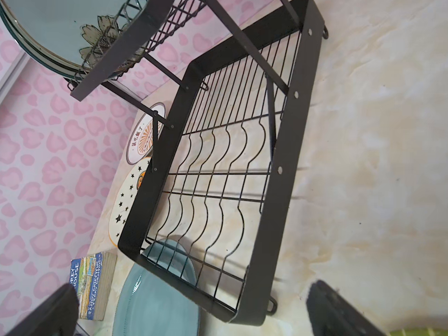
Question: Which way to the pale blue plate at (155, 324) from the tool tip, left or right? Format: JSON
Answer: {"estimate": "left"}

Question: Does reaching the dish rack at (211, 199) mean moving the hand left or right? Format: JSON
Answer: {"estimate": "right"}

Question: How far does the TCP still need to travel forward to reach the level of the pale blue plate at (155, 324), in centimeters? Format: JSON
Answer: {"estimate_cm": 16.3}

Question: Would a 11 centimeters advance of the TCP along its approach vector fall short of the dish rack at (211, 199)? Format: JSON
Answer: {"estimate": true}

